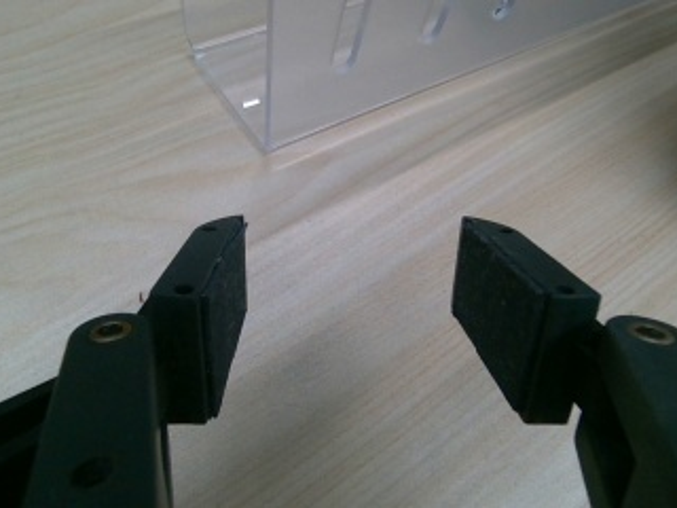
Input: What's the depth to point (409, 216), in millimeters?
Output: Point (409, 216) sits about 166 millimeters away.
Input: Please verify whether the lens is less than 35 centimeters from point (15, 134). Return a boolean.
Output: True
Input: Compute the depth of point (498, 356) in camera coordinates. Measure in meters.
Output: Looks like 0.091 meters.
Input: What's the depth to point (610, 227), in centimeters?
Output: That's 17.8 centimeters.
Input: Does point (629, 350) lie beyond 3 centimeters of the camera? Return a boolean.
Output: True
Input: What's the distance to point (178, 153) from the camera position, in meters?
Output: Estimated at 0.165 meters.
